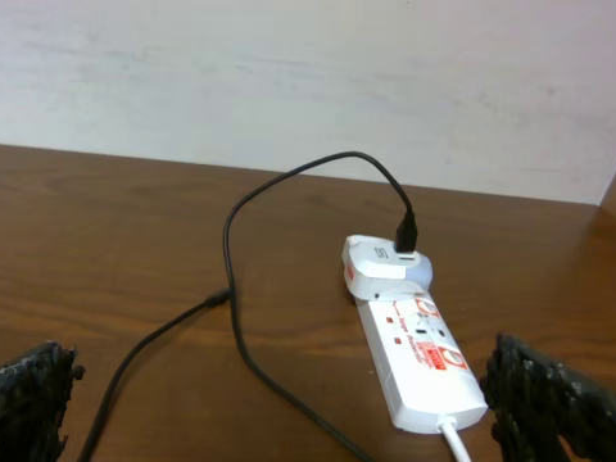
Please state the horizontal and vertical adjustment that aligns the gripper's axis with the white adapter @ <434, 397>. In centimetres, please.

10.7 centimetres right, 14.2 centimetres down

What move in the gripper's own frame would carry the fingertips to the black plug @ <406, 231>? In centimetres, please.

11.5 centimetres right, 7.8 centimetres down, 25.1 centimetres forward

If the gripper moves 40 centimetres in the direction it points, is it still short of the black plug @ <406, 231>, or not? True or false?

False

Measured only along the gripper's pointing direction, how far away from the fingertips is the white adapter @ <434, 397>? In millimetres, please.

130 millimetres

